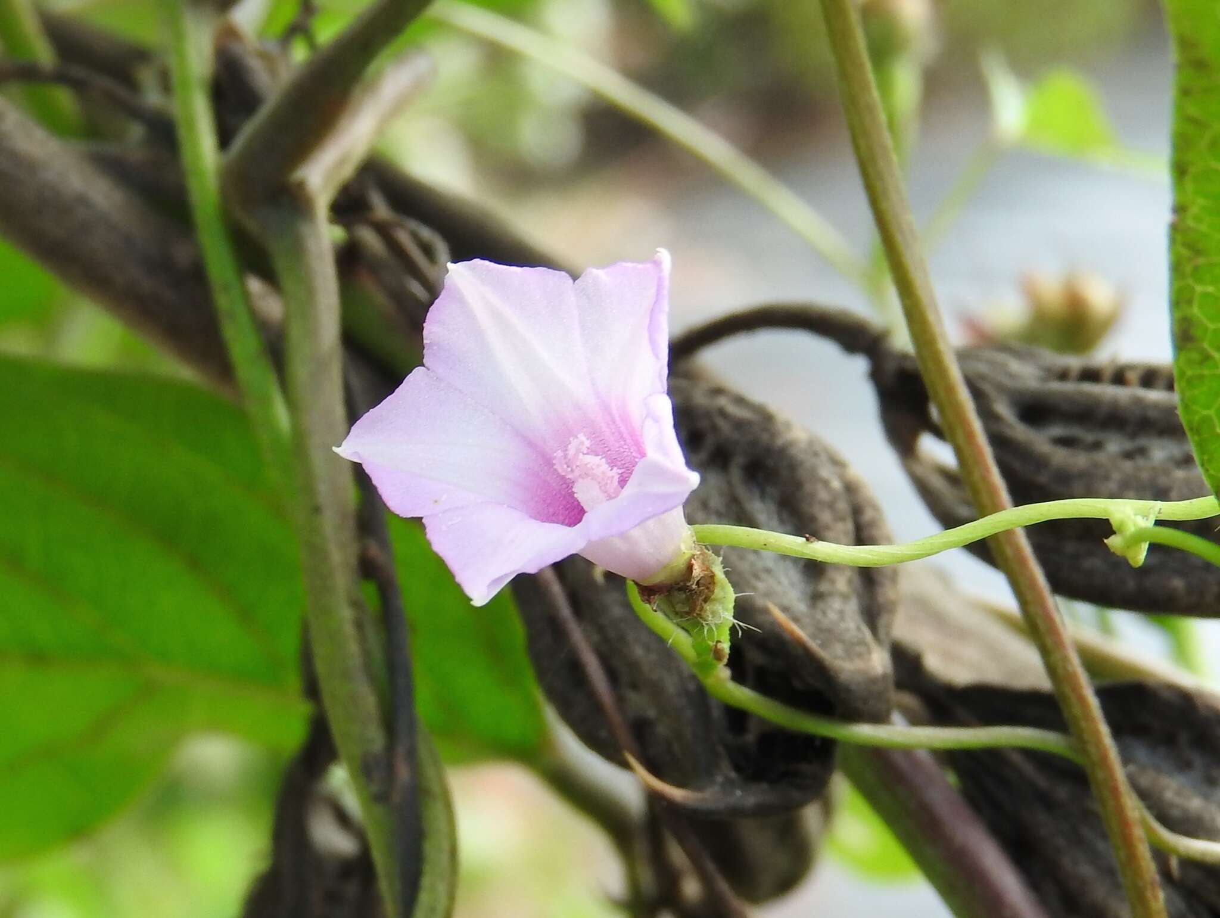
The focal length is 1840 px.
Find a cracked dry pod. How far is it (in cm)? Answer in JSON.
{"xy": [676, 705], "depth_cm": 11.6}
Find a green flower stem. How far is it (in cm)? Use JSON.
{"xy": [843, 728], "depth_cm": 11.1}
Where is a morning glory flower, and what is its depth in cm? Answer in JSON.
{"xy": [538, 425], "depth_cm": 10.2}
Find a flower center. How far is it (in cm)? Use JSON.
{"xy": [587, 473], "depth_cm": 10.2}
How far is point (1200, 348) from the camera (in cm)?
9.8
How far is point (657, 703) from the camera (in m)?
0.117
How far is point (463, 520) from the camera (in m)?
0.093
